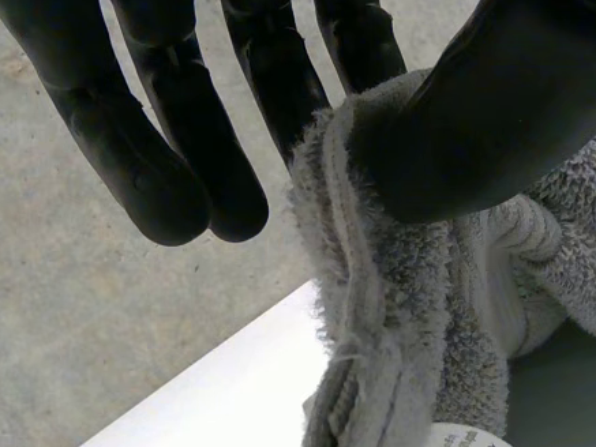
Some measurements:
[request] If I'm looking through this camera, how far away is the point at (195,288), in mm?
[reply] about 688 millimeters
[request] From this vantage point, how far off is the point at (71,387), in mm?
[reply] about 644 millimeters
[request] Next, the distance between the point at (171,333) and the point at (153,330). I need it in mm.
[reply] about 22 millimeters
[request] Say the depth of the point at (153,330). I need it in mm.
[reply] about 673 millimeters
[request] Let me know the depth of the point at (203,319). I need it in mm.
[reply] about 692 millimeters
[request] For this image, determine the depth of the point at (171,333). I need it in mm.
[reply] about 679 millimeters
